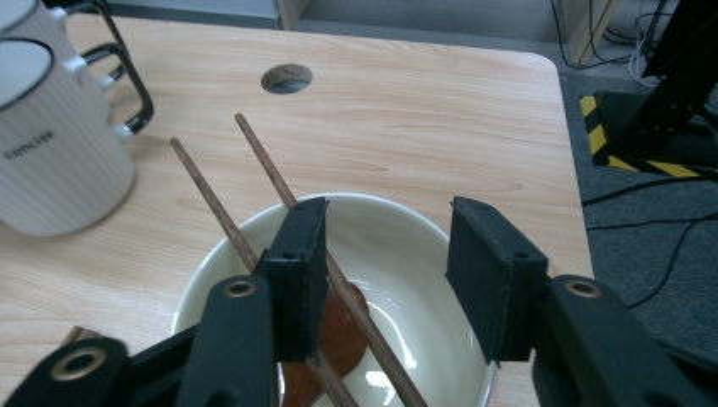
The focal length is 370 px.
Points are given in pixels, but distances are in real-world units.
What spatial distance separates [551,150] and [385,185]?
13.3 cm

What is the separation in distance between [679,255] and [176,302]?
3.626 ft

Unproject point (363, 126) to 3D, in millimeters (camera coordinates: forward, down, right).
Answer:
(305, -65, 5)

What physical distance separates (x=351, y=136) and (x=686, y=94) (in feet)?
3.802

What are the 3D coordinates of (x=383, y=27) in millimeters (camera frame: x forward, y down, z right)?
(1543, -742, 111)

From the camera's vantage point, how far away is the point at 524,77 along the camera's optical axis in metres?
0.337

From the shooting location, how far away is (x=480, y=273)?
0.083 m

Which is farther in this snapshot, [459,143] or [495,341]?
[459,143]

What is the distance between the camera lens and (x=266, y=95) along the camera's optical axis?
0.335 metres

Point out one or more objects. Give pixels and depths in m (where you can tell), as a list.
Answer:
- chopsticks (271, 172)
- small bowl (398, 255): 0.182 m

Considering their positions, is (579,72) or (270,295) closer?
(270,295)

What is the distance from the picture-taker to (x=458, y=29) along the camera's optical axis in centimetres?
151.5

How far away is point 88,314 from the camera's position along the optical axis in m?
0.214

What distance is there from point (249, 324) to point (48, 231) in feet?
0.842

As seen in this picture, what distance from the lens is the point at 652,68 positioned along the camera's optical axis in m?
1.043

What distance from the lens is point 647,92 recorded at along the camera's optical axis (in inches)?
48.76

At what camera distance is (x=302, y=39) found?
391 millimetres

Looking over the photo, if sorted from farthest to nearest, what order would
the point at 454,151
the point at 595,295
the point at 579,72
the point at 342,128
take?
the point at 579,72 → the point at 342,128 → the point at 454,151 → the point at 595,295
